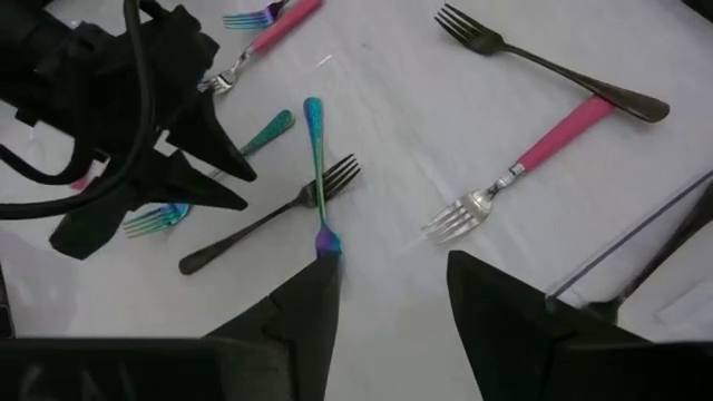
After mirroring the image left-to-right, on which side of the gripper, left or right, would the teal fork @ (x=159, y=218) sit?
right
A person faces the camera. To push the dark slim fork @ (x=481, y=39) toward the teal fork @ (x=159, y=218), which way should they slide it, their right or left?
right
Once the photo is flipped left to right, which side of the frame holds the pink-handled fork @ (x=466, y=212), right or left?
left
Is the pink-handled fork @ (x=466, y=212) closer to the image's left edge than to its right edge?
no
